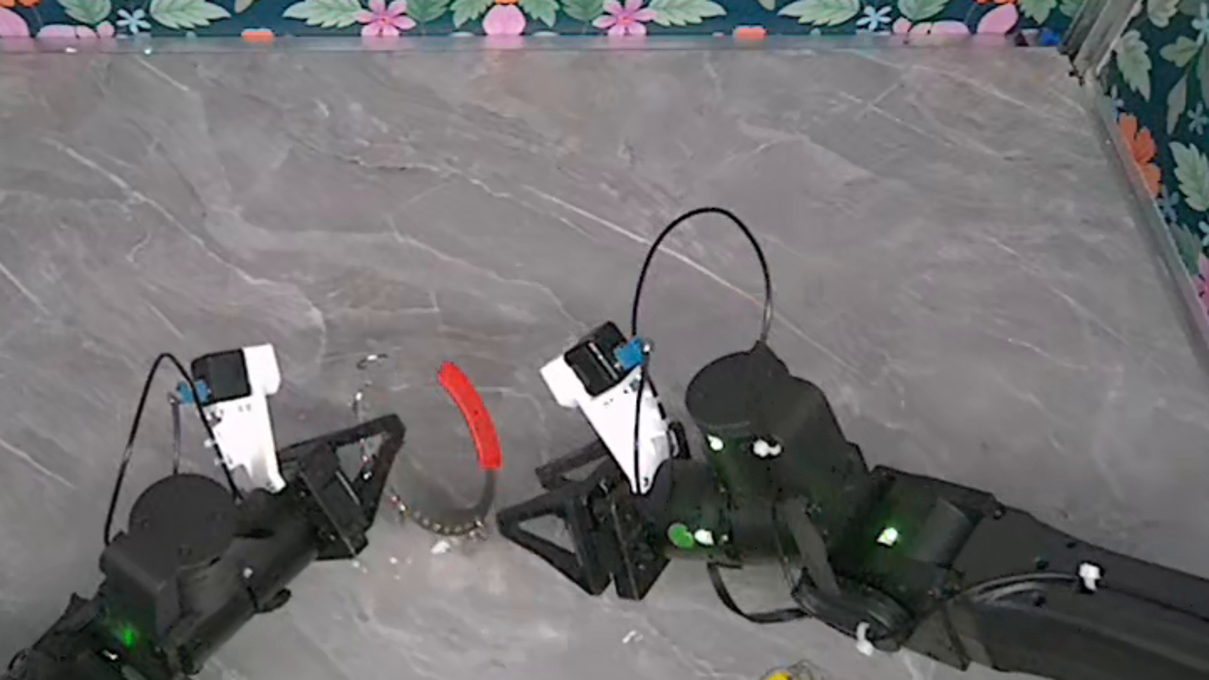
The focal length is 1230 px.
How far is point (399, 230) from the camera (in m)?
1.086
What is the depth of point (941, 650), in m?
0.593
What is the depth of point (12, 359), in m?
1.001
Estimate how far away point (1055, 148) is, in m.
1.157
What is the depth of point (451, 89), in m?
1.206
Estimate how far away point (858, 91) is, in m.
1.203
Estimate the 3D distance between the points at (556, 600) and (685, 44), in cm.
59.7
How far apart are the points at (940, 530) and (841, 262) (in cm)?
50.5
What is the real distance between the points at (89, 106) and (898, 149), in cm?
77.3
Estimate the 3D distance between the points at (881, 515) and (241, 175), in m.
0.676
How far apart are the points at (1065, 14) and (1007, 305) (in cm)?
37.7
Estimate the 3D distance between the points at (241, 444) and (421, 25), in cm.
59.1
